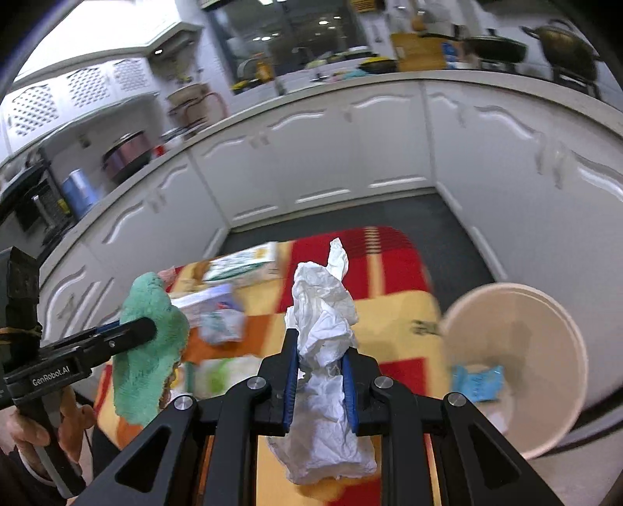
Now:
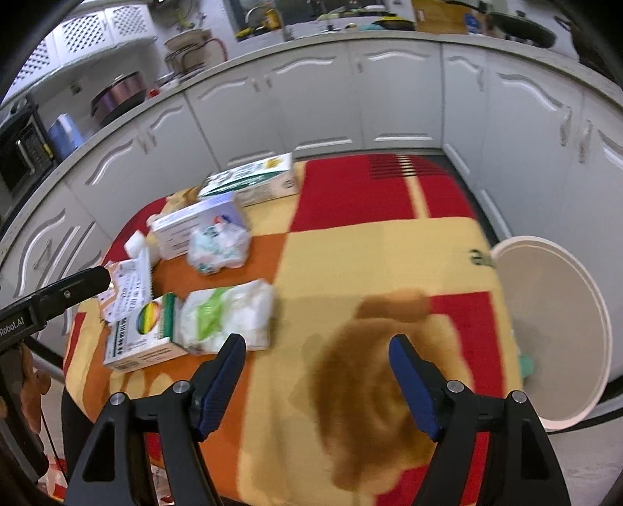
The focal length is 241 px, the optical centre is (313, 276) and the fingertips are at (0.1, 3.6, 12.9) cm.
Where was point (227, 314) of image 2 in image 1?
[229, 379]
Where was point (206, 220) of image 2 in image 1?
[211, 305]
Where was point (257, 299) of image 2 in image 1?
[249, 369]
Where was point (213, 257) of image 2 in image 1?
[217, 334]
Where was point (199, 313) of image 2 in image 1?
[209, 377]
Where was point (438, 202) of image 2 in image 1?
[394, 277]
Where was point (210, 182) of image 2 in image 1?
[212, 267]
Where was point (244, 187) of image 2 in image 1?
[239, 274]
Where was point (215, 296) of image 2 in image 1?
[219, 365]
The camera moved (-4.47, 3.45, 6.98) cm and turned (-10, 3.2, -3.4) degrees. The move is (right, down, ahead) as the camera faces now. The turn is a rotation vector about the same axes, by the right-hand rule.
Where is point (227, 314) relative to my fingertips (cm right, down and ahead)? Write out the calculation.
Match in image 1: (229, 379)
Lens distortion: too large to triangulate
Depth ~ 16.5 cm
Right of the camera ~ -6.2 cm
Down from the camera ~ 2.8 cm
Offset = (right, down, depth) - fingertips = (-6.2, 2.8, 16.5) - (0.1, 3.6, 12.9) = (-6.3, -0.8, 3.6) cm
If I closed now, would that point be between the fingertips? no
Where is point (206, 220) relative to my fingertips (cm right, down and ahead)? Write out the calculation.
Match in image 1: (211, 305)
Lens distortion: too large to triangulate
Depth ~ 22.3 cm
Right of the camera ~ -10.9 cm
Down from the camera ~ -5.7 cm
Offset = (right, down, depth) - fingertips = (-10.9, -5.7, 22.3) - (0.1, 3.6, 12.9) = (-11.0, -9.3, 9.4) cm
If I closed now, would that point be between the fingertips? no
